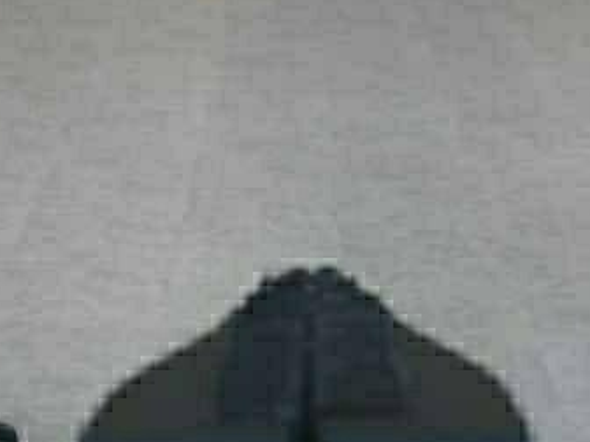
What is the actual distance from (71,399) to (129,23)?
261.8cm

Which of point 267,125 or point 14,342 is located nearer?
point 14,342

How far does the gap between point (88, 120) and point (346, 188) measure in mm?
946

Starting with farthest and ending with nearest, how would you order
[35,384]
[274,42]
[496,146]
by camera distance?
[274,42], [496,146], [35,384]

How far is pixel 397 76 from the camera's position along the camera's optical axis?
3932mm

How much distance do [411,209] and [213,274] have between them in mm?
597

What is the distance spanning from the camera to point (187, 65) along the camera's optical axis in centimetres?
405.4

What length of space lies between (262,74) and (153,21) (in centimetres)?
82.2

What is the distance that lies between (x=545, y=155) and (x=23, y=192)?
1.467 meters

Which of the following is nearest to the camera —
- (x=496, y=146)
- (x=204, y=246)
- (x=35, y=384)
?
(x=35, y=384)

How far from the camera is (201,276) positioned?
2.636 m

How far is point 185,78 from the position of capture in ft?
12.929

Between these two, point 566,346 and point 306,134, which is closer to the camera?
point 566,346

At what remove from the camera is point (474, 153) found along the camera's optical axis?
329.1 cm

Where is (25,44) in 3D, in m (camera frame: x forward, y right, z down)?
(4.321, -1.007, -0.661)

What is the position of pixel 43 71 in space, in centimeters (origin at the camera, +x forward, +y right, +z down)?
(402.5, -87.7, -52.5)

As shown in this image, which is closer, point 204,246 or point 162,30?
point 204,246

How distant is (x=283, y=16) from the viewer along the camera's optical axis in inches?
182.33

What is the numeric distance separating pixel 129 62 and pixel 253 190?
4.077ft

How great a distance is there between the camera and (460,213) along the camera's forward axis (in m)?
2.926

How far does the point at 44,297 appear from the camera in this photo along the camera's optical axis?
2.552 metres

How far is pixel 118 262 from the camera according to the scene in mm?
2696

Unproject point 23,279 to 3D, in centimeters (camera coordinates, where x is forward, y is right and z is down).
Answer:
(262.6, -61.7, 13.4)
